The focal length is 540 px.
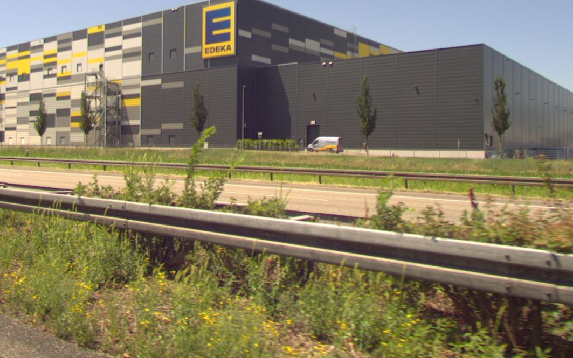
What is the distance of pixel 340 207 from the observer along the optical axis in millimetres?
14620

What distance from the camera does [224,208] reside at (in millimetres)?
12959

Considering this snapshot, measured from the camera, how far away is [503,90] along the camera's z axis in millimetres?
57151

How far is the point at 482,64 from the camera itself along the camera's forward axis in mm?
79602

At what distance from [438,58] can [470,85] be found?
20.2ft

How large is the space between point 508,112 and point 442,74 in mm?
26808

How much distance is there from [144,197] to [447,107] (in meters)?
73.3

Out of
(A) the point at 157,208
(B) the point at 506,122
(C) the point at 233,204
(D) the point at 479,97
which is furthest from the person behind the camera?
(D) the point at 479,97

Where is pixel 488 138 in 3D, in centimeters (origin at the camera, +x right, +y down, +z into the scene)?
(2856, -587, 8268)

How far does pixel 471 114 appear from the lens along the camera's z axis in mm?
80677

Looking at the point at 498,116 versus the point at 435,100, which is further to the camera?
the point at 435,100

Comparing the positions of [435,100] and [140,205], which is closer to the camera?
[140,205]

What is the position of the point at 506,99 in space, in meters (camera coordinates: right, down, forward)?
(21.60, -7.84, 56.98)

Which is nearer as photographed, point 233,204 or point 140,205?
point 140,205

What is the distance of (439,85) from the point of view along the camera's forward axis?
273ft

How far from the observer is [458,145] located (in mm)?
82083

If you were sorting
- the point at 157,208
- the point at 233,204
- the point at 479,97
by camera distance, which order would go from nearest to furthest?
the point at 157,208
the point at 233,204
the point at 479,97

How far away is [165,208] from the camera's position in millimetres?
12659

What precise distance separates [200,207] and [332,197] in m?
6.78

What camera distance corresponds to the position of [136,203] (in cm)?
1345

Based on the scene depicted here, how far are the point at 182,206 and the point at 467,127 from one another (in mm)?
73959

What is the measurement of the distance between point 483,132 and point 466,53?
11367 millimetres

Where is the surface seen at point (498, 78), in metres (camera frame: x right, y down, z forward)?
(20.94, -9.91, 57.14)
